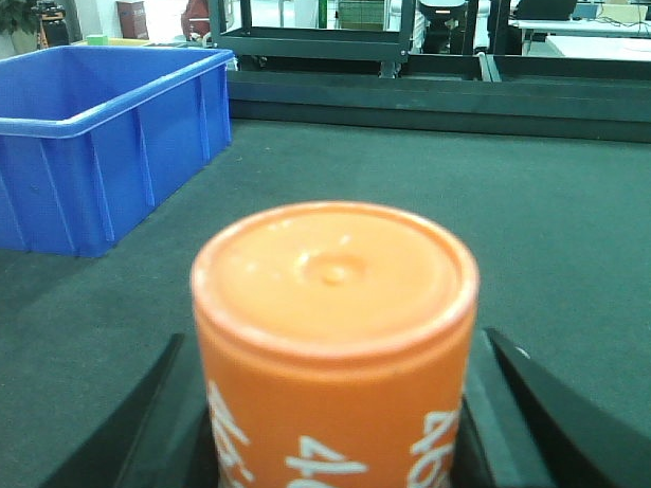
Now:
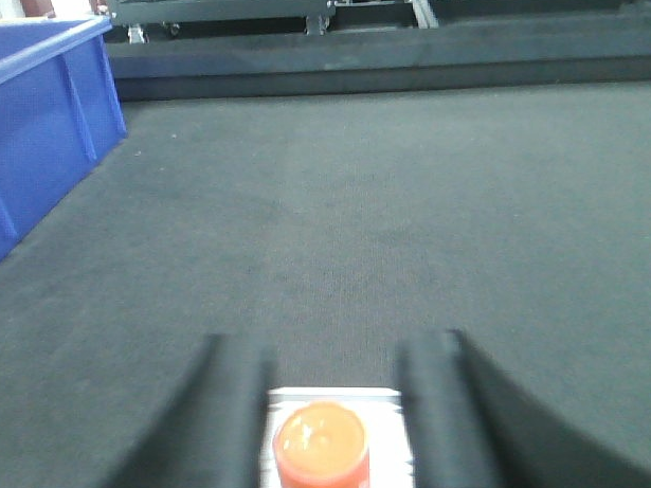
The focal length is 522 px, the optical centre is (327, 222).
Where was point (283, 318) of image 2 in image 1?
hidden
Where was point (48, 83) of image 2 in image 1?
[187, 96]
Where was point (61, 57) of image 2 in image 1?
[198, 79]
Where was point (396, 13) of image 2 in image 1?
[463, 65]
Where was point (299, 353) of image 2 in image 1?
hidden
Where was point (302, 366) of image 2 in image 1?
hidden
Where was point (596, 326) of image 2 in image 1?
[588, 316]
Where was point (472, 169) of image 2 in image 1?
[511, 199]
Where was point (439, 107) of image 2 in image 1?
[490, 148]
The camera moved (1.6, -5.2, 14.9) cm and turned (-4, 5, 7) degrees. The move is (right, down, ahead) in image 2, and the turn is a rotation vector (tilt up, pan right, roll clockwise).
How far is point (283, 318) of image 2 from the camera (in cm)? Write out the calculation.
Same point in image 1: hidden, so can't triangulate
Estimated depth ≈ 42.6 cm
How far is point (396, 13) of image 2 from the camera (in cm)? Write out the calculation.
Same point in image 1: (463, 65)
Lens distortion: small
Without the rotation = (463, 65) rotated by (4, -5, -7) degrees = (396, 15)
Shift in y = 15 − 13 = 2 px, too small to triangulate
Estimated depth ≈ 160.0 cm
